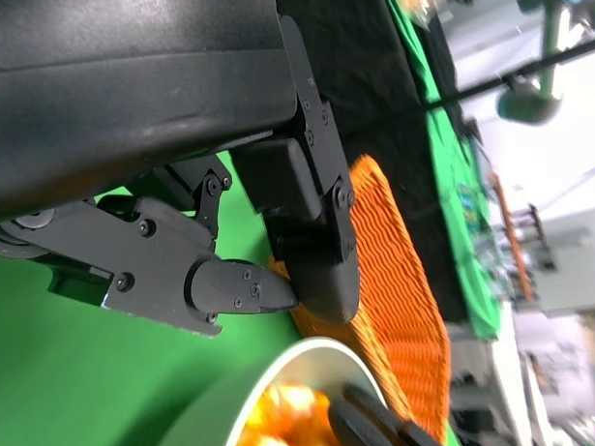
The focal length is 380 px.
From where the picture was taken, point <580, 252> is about 52.1 in away.
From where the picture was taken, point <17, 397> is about 6.7 in away.
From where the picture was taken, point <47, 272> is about 7.6 in away.
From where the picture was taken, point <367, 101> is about 32.9 in away.
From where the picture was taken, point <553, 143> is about 69.1 in away.
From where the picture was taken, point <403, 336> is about 18.7 in away.
